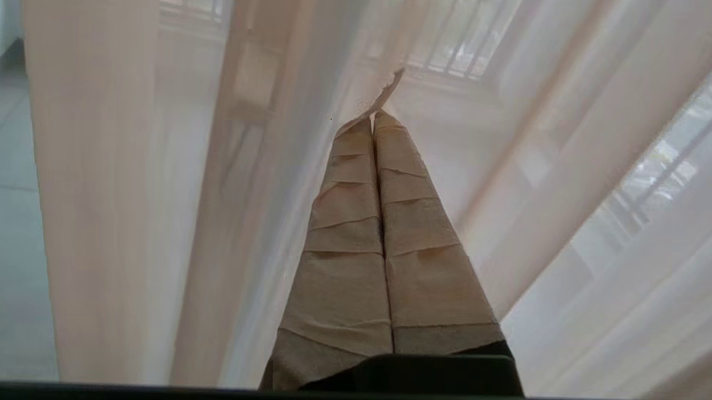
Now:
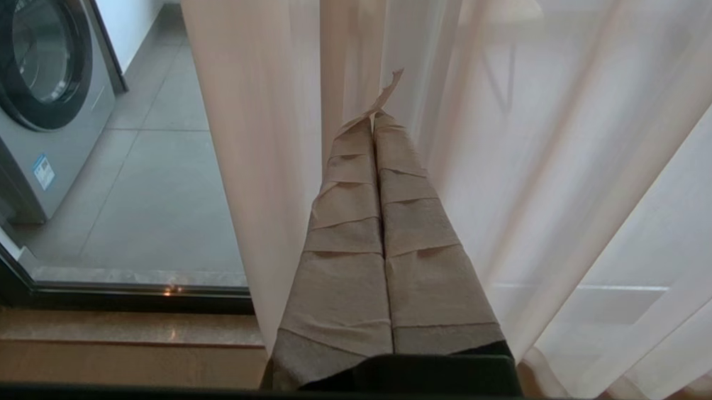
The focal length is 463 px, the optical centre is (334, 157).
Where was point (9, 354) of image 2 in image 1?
out of view
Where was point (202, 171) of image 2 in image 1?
[29, 240]
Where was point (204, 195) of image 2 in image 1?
[27, 269]
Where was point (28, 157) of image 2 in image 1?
out of view
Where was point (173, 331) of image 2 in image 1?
out of view
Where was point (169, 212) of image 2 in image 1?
out of view
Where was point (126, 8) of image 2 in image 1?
out of view
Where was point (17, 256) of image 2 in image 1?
out of view
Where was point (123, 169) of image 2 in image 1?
out of view
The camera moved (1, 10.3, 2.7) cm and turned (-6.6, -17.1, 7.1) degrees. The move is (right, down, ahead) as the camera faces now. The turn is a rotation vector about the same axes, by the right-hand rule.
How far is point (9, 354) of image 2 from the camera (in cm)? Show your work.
In image 1: out of view, so can't triangulate
Depth by eye ~ 109.2 cm
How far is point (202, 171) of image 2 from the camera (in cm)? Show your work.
In image 1: (29, 240)
Lens distortion: small
With the camera's turn undone = (29, 240) rotated by (6.6, 17.1, -7.1) degrees = (209, 202)
Shift in y = 202 - 171 = 31 px
Pixels from centre = 202 - 157 = 45 px
Depth = (focal length * move down - pixels from centre * move ahead) / shift = (463 * 10.3 - 45 * 2.7) / 31 = (4768.9 - 121.5) / 31 = 4647.4 / 31 = 149.9 cm
